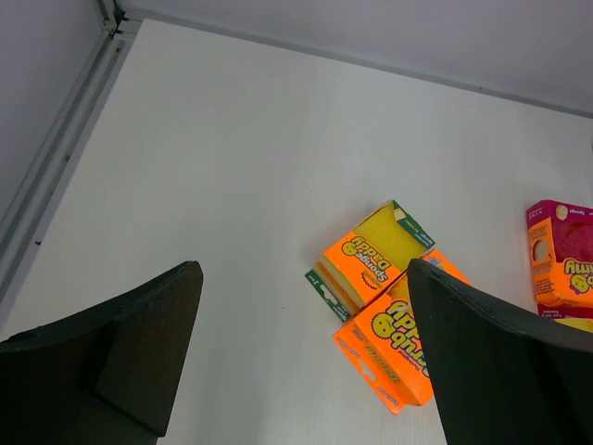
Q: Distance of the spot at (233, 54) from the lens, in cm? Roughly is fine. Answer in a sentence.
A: In this image, the depth of the spot at (233, 54) is roughly 55 cm.
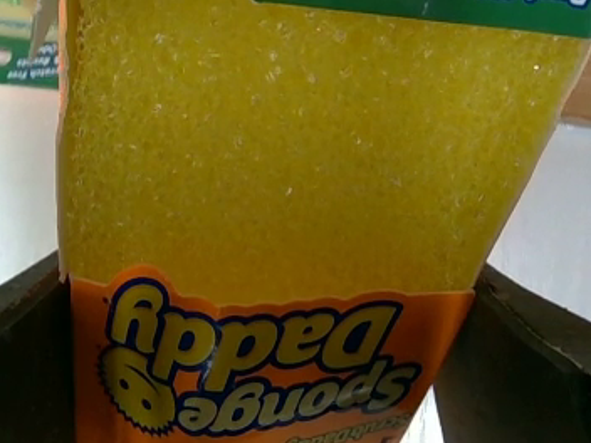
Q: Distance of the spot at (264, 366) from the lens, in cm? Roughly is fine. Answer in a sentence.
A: In this image, the depth of the spot at (264, 366) is roughly 10 cm.
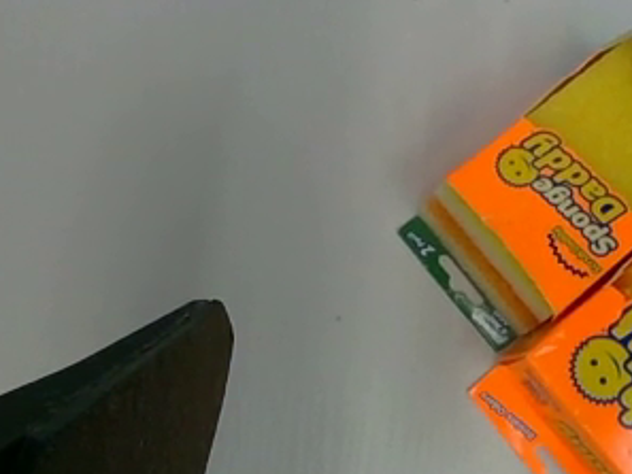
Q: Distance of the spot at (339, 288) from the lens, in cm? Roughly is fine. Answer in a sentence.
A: In this image, the depth of the spot at (339, 288) is roughly 36 cm.
